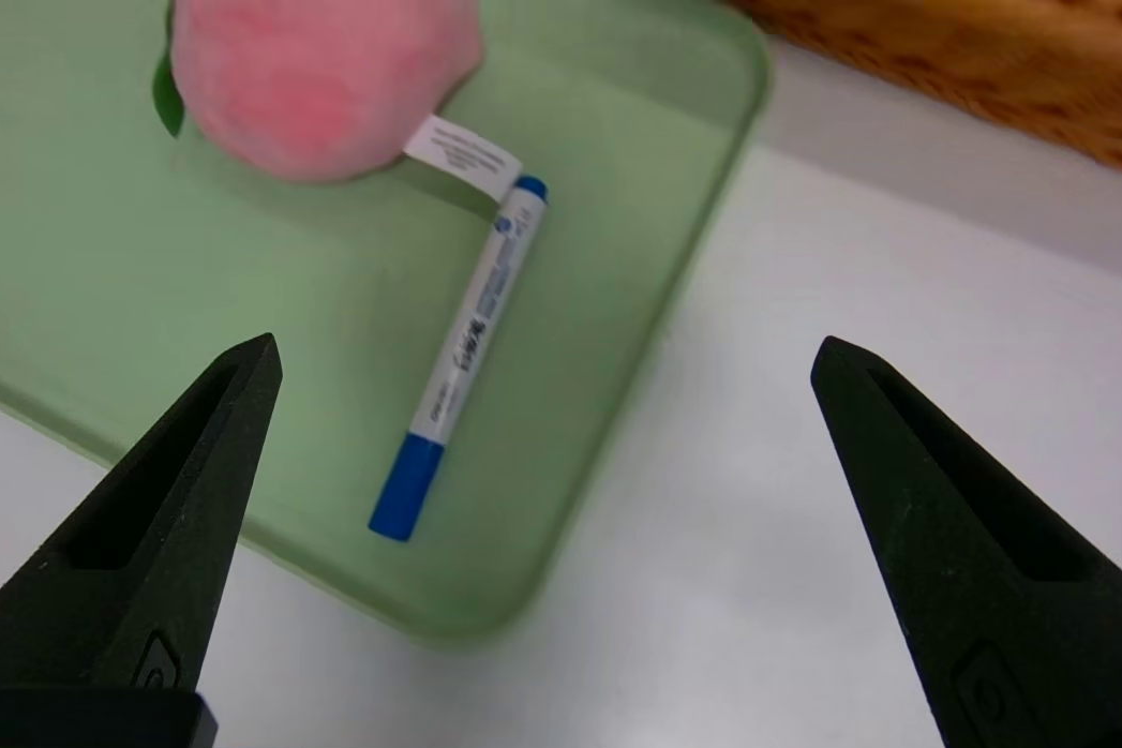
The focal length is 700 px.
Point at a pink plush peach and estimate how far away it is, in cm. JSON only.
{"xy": [313, 78], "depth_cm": 21.7}
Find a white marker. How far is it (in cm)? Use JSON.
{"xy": [523, 207], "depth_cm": 26.0}
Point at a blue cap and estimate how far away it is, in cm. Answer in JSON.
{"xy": [418, 457], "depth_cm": 25.2}
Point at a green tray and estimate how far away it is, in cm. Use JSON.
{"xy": [46, 242], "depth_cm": 30.1}
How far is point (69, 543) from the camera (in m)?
0.074
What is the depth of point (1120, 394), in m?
0.244
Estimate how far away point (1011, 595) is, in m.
0.070
